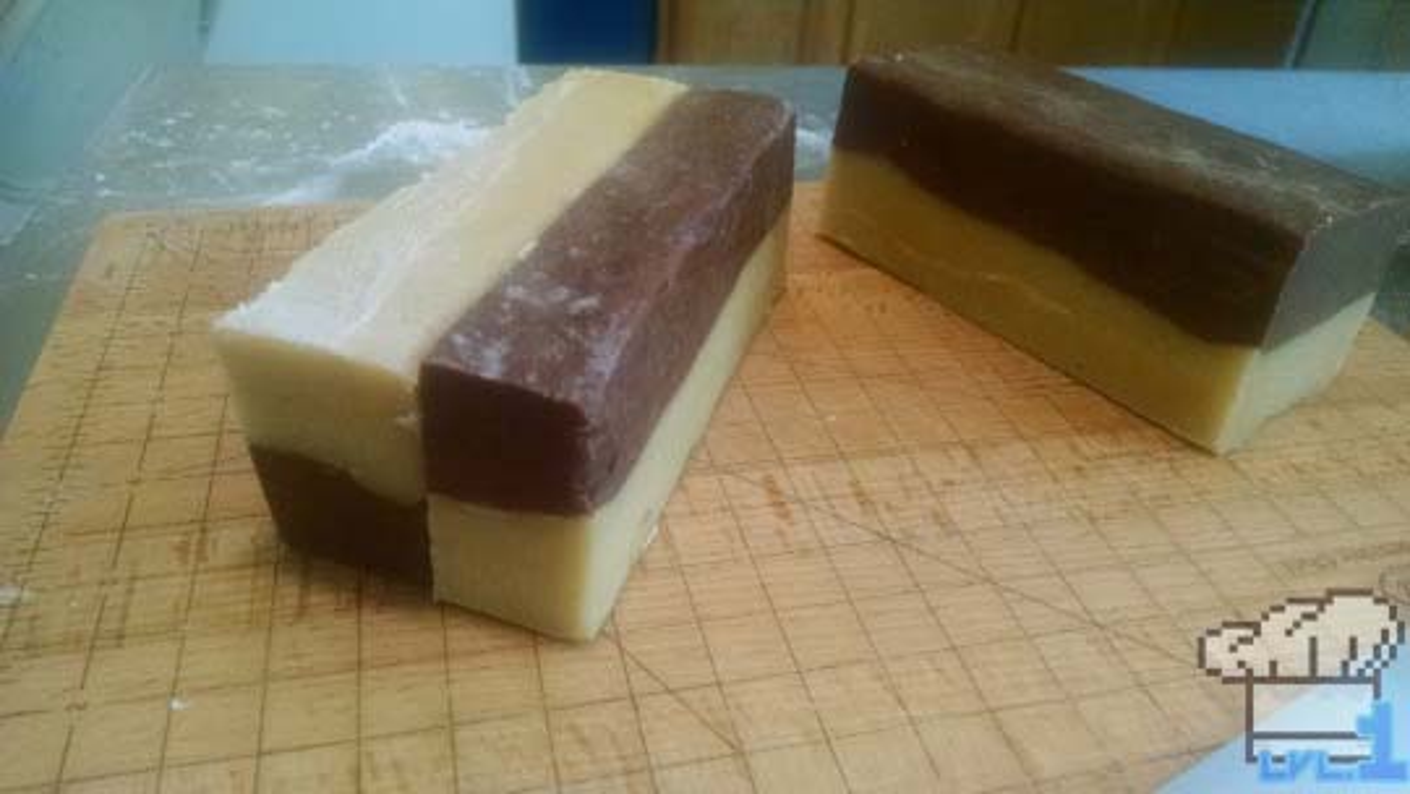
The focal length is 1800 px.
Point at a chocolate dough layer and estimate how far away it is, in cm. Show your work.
Pixel: (604, 312)
Opposite edges: (458, 494), (771, 103)
Size in the image = sqrt((771 - 458)**2 + (494 - 103)**2) = 501 px
Actual size ~ 9.6 cm
Depth = focal length * actual size / size in the image = 1800 * 9.6 / 501 = 34.5 cm
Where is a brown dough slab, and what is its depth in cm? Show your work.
Pixel: (1129, 189)
Opposite edges: (847, 84), (1379, 278)
Size in the image = sqrt((1379 - 847)**2 + (278 - 84)**2) = 566 px
Actual size ~ 13.0 cm
Depth = focal length * actual size / size in the image = 1800 * 13.0 / 566 = 41.3 cm
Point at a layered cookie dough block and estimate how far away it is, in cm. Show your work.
Pixel: (518, 348)
Opposite edges: (298, 547), (774, 103)
Size in the image = sqrt((774 - 298)**2 + (547 - 103)**2) = 651 px
Actual size ~ 12.5 cm
Depth = focal length * actual size / size in the image = 1800 * 12.5 / 651 = 34.6 cm
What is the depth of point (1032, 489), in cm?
39.1
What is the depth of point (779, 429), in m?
0.403
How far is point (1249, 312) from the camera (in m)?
0.391
